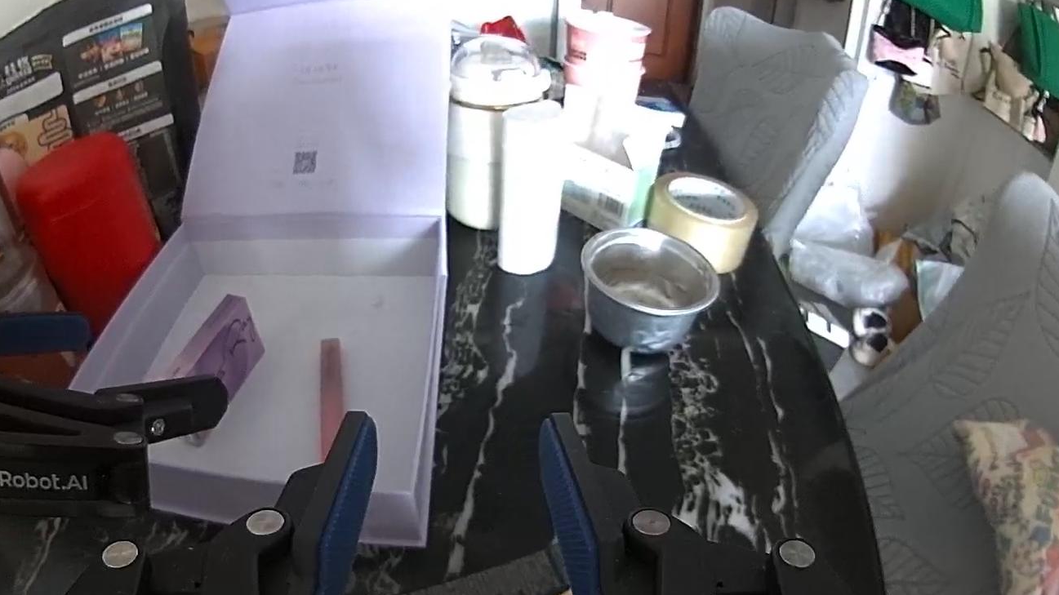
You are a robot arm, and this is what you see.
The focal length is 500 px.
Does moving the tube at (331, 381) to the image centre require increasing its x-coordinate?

yes

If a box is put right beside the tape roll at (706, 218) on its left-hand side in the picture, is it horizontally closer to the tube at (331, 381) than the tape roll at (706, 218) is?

yes

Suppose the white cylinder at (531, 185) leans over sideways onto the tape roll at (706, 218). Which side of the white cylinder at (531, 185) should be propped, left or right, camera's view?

right

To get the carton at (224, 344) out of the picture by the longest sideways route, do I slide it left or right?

right

